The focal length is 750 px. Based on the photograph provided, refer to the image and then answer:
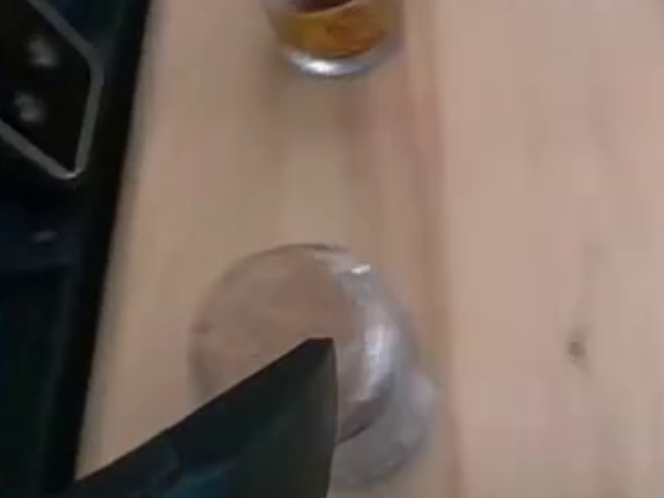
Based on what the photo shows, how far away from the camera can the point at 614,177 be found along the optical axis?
0.188 metres

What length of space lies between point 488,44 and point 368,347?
12.3cm

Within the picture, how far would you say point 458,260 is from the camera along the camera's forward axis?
0.621 feet

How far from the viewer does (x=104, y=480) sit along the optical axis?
0.222 ft

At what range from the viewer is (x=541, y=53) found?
0.208 meters

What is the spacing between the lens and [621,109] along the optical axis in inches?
7.68

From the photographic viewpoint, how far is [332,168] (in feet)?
0.689

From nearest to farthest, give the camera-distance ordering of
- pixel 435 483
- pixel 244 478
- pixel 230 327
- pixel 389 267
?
pixel 244 478 → pixel 230 327 → pixel 435 483 → pixel 389 267

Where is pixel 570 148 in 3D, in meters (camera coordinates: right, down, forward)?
(0.065, -0.027, 0.194)

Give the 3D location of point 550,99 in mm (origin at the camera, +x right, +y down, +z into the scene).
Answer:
(61, -42, 202)

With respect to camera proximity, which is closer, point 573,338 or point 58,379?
point 573,338

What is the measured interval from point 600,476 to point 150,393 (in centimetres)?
11.3

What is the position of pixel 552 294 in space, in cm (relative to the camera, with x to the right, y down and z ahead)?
(5.5, 1.1, 17.9)

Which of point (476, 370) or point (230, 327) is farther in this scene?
point (476, 370)

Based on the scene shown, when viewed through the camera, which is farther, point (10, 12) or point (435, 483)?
point (10, 12)

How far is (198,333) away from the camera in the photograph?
13.6cm

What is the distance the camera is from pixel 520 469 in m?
0.166

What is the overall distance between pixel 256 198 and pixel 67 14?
3.75 inches

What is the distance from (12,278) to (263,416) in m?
0.155

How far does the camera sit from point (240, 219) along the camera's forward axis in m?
0.211

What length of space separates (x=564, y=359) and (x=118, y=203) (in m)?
0.133

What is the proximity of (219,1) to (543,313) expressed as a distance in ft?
0.482

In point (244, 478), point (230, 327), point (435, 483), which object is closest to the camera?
point (244, 478)
